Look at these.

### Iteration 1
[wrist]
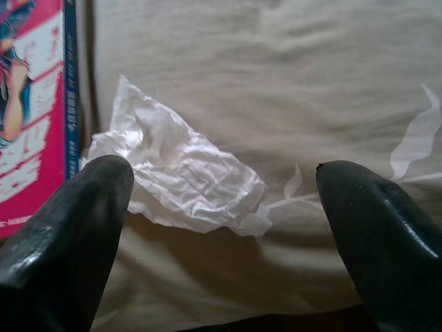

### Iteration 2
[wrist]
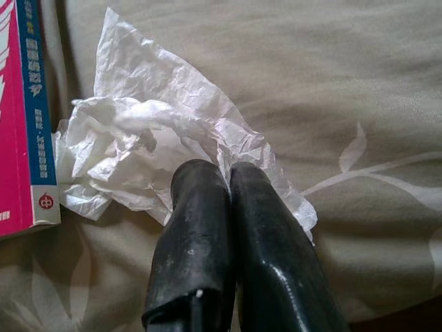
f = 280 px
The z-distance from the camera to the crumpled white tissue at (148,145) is 119 mm.
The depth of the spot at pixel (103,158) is 127 mm.
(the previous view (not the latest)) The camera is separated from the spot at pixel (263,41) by 209 mm.
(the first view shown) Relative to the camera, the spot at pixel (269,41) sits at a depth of 208 mm.
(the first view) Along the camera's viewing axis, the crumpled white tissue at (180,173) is 141 mm out.
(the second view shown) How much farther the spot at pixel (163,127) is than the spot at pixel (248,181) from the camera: 33 mm.
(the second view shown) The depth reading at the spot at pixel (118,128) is 124 mm.
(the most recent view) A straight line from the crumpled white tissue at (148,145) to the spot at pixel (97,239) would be 47 mm long.
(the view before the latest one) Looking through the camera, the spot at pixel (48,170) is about 167 mm away.
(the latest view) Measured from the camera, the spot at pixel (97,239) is 121 mm away.
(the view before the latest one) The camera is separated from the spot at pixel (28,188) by 165 mm.
